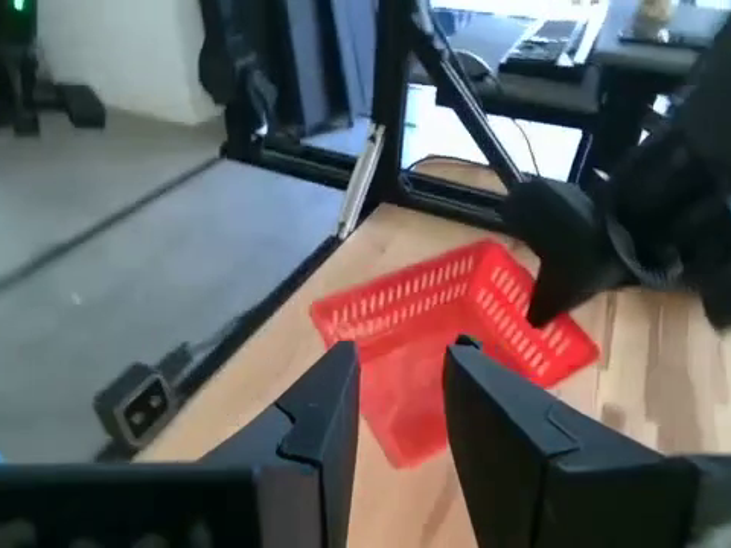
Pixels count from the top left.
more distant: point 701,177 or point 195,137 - point 195,137
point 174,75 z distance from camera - 9 feet
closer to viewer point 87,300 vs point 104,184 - point 87,300
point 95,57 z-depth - 9 feet
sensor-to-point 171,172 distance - 8 feet
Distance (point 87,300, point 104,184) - 3 feet
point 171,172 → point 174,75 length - 2 feet
